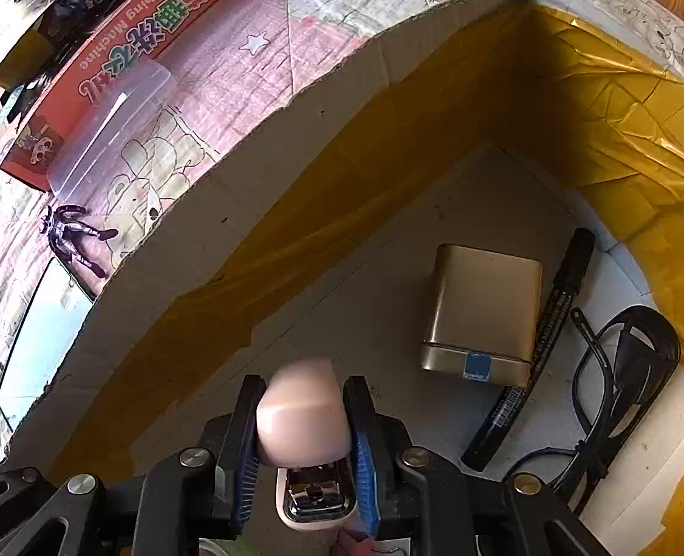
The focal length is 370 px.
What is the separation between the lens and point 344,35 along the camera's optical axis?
8.85 inches

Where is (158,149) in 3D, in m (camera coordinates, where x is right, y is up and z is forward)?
(-0.125, 0.091, 0.225)

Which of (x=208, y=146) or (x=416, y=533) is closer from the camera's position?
(x=416, y=533)

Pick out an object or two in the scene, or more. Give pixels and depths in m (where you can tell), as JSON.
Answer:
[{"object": "gold tin", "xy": [483, 316], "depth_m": 0.137}, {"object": "black marker", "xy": [540, 346], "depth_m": 0.160}, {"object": "pink stapler", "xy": [300, 419], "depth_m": 0.088}, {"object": "clear case", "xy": [115, 121]}]

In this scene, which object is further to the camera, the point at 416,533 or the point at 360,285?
the point at 360,285

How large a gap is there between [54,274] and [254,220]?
0.250 meters

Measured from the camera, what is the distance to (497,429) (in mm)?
158

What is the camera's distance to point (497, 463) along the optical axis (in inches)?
6.40

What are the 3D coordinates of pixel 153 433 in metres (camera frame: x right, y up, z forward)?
(-0.110, -0.093, 0.187)

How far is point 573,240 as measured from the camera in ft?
0.550

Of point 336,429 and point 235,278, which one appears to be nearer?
point 336,429

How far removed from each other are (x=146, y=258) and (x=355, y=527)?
0.537ft

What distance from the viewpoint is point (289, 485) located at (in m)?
0.092

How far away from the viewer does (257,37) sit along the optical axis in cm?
23.5

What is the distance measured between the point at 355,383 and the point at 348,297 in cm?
8.4

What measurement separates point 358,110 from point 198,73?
19.8cm

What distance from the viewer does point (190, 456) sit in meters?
0.071

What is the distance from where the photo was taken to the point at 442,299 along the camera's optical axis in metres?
0.142
